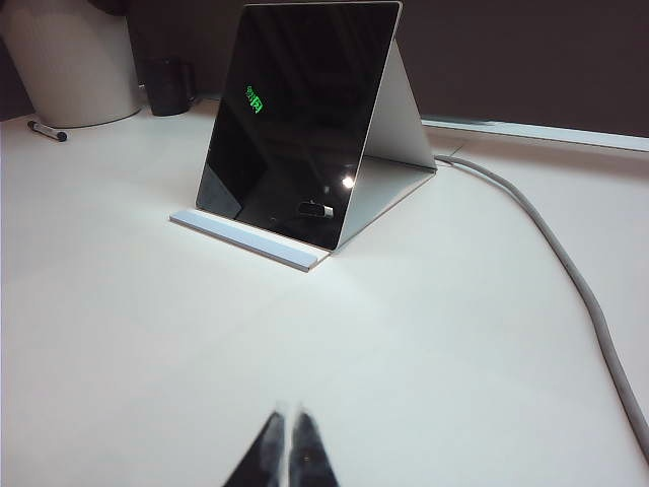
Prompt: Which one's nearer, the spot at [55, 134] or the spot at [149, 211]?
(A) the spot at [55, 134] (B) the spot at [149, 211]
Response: B

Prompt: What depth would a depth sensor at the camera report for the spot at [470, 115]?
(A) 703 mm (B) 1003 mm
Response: A

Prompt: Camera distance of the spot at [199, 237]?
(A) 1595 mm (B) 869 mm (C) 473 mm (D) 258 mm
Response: C

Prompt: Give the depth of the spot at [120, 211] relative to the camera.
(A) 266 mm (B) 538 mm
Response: B

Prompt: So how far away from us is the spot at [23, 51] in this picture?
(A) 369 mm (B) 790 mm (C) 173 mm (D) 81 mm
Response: B

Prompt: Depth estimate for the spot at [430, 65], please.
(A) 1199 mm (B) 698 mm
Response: B

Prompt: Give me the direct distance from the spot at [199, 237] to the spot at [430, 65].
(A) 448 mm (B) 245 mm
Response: A

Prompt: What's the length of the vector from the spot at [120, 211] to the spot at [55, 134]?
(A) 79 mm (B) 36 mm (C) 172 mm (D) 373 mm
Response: D

